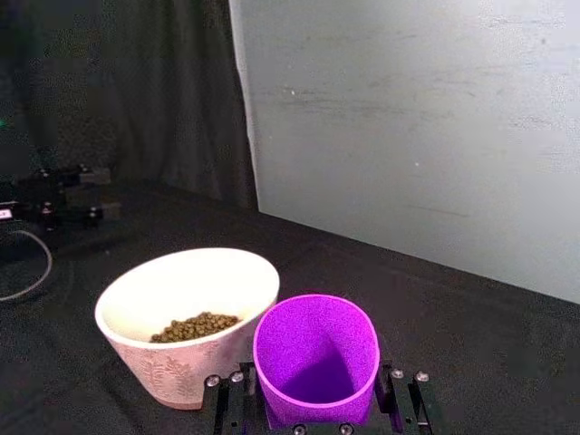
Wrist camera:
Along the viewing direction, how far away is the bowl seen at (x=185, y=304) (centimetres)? 33.0 centimetres
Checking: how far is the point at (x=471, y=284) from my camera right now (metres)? 0.386 metres
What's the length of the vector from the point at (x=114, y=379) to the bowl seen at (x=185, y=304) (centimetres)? 8.1 centimetres
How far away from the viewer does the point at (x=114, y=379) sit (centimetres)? 29.2 centimetres
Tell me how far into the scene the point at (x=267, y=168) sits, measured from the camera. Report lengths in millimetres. 995 millimetres
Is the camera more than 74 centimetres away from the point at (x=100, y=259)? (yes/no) no
